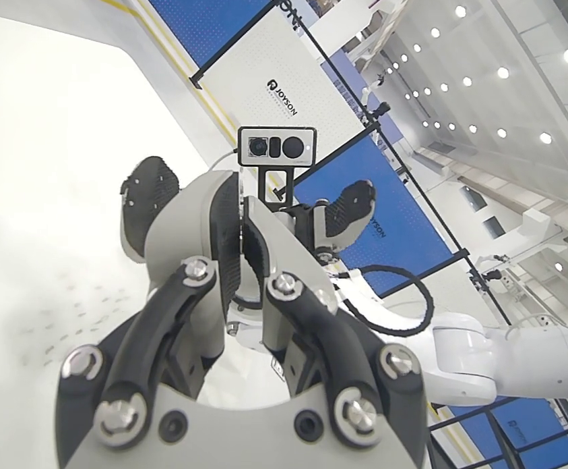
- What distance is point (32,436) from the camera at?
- Somewhere near 209 mm.
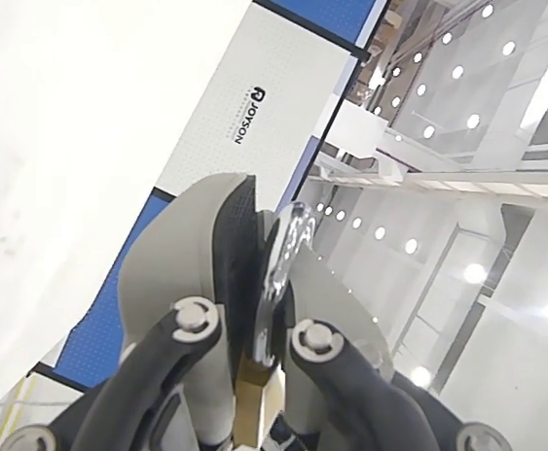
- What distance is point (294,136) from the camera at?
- Somewhere near 2935 mm.
